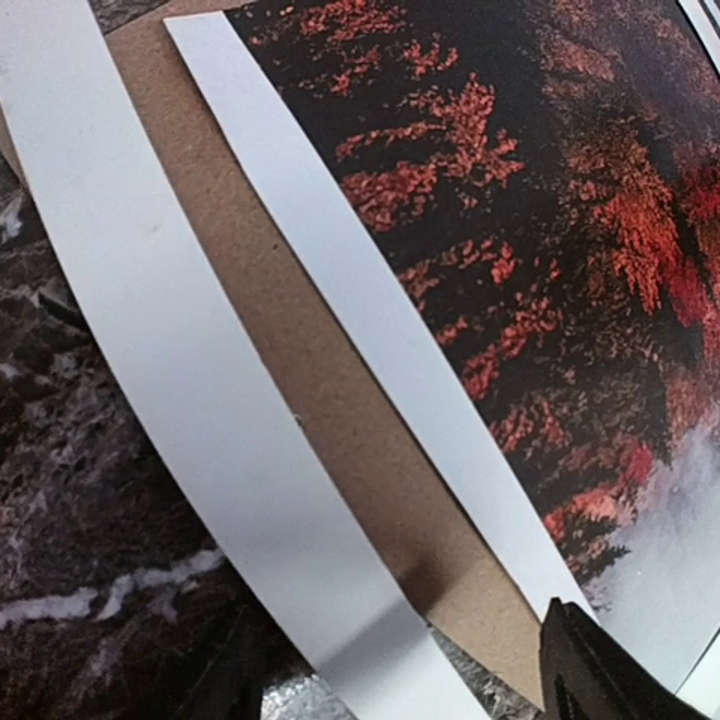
In the photo, the brown backing board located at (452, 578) is found to the right of the gripper.
Projected onto the approach axis, the distance from the fingertips to the brown backing board comes to 0.019 metres.
